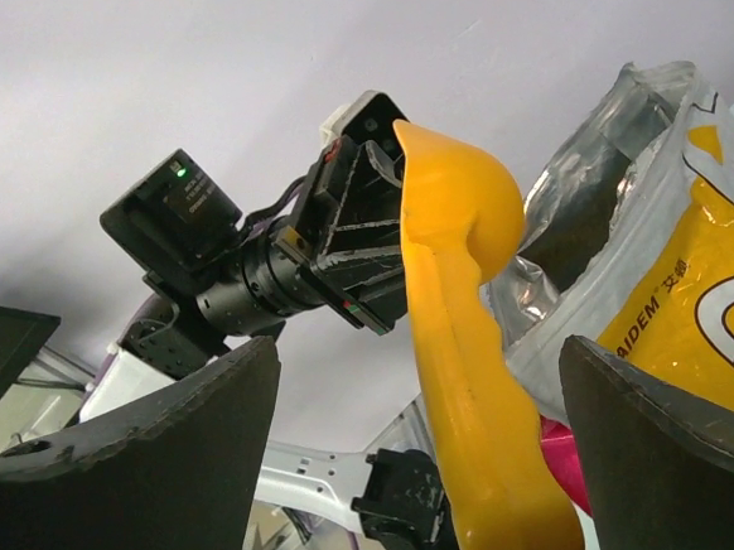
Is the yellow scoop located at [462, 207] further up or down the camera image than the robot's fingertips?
In the camera image, the yellow scoop located at [462, 207] appears further up.
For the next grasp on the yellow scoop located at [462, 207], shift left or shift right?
My answer: right.
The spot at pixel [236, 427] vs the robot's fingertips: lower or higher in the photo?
In the photo, the spot at pixel [236, 427] appears lower than the robot's fingertips.
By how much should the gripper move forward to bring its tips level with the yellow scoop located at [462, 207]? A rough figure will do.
Approx. 5 centimetres.
